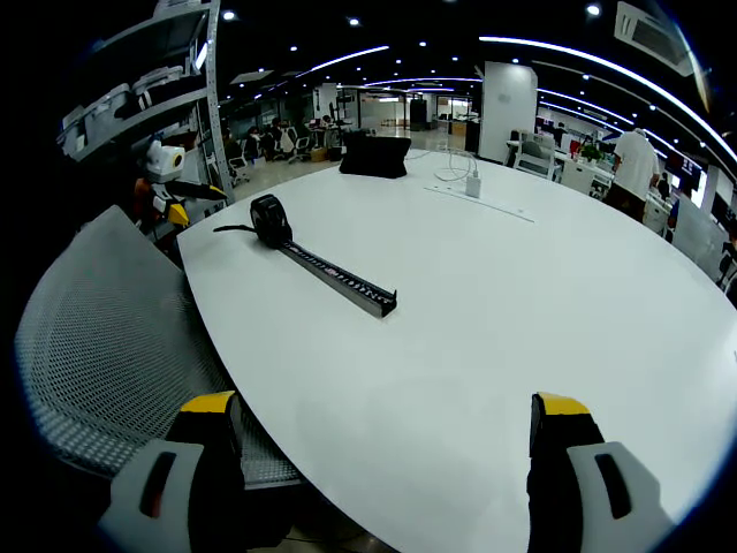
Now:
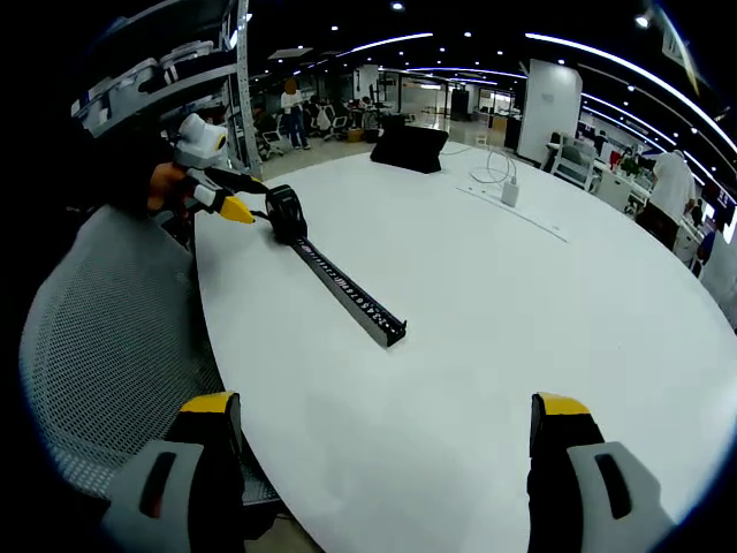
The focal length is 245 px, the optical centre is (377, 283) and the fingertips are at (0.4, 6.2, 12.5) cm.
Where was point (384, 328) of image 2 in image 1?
[377, 301]
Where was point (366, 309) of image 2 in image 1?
[358, 288]
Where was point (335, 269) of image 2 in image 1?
[324, 261]
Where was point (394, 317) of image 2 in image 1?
[384, 290]
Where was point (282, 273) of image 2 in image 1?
[273, 273]
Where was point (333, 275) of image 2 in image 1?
[323, 267]
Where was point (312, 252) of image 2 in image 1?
[300, 252]
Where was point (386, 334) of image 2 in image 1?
[380, 305]
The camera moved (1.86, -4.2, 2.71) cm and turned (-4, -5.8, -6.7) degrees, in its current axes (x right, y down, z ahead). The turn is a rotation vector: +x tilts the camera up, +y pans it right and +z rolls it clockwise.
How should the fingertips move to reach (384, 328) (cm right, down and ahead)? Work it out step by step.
Match in image 1: (377, 301)
Lens distortion: small
Corrected for the turn = (377, 301) rotated by (4, 5.8, 6.7) degrees = (401, 285)
Parallax in y = 285 − 328 = -43 px
Pixels from centre = 285 − 283 = 2 px
Depth = (focal length × move down − pixels from centre × move ahead) / parallax = (245 × (-4.2) − 2 × 2.71) / (-43) = (-1029 − 5.42) / (-43) = -1034.42 / (-43) = 24.1 cm
Right of the camera = (x − centre x) × depth / focal length = (384 − 377) × 24.1 / 245 = 0.7 cm
Down from the camera = (y − centre y) × depth / focal length = (328 − 283) × 24.1 / 245 = 4.4 cm
Offset = (right, down, depth) − fingertips = (0.7, 4.4, 24.1) − (0.4, 6.2, 12.5) = (0.3, -1.8, 11.6) cm
Between the fingers? no
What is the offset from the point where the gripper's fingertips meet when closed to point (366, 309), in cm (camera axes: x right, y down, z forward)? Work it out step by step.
Match in image 1: (358, 288)
Lens distortion: small
Corrected for the turn = (358, 288) rotated by (4, 5.8, 6.7) degrees = (383, 270)
Parallax in y = 270 − 309 = -39 px
Pixels from centre = 270 − 283 = -13 px
Depth = (focal length × move down − pixels from centre × move ahead) / parallax = (245 × (-4.2) − (-13) × 2.71) / (-39) = (-1029 − (-35.23)) / (-39) = -993.77 / (-39) = 25.5 cm
Right of the camera = (x − centre x) × depth / focal length = (366 − 377) × 25.5 / 245 = -1.1 cm
Down from the camera = (y − centre y) × depth / focal length = (309 − 283) × 25.5 / 245 = 2.7 cm
Offset = (right, down, depth) − fingertips = (-1.1, 2.7, 25.5) − (0.4, 6.2, 12.5) = (-1.5, -3.5, 13.0) cm
Between the fingers? no
